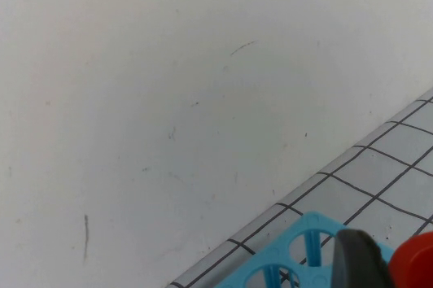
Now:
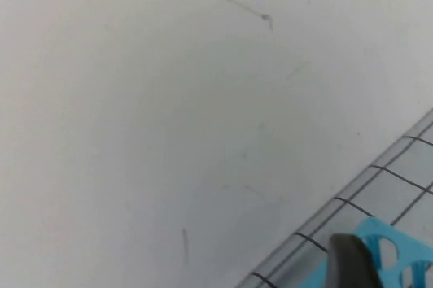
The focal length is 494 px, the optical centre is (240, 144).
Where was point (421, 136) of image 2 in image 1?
[372, 145]
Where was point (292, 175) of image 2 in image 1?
[226, 167]
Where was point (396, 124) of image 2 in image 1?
[346, 129]
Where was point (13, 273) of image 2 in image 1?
out of view
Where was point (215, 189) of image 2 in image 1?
[128, 167]
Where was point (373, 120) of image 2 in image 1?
[320, 118]
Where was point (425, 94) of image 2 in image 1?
[377, 102]
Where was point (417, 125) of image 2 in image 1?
[370, 136]
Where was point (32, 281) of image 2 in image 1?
out of view
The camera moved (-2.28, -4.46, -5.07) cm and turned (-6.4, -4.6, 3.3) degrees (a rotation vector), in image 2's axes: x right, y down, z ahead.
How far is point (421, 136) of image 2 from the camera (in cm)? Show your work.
In image 1: (372, 145)
Lens distortion: small
Without the rotation = (372, 145) rotated by (6.4, 4.6, -3.3) degrees = (415, 80)
Shift in y = 80 - 136 = -56 px
Pixels from centre = 80 - 144 = -64 px
Depth = (focal length * move down - pixels from centre * move ahead) / shift = (494 * (-4.46) - (-64) * (-5.07)) / (-56) = (-2203.24 - 324.48) / (-56) = -2527.72 / (-56) = 45.1 cm
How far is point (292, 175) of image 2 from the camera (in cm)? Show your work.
In image 1: (226, 167)
Lens distortion: small
Without the rotation = (226, 167) rotated by (6.4, 4.6, -3.3) degrees = (265, 111)
Shift in y = 111 - 175 = -64 px
Pixels from centre = 111 - 144 = -33 px
Depth = (focal length * move down - pixels from centre * move ahead) / shift = (494 * (-4.46) - (-33) * (-5.07)) / (-64) = (-2203.24 - 167.31) / (-64) = -2370.55 / (-64) = 37.0 cm
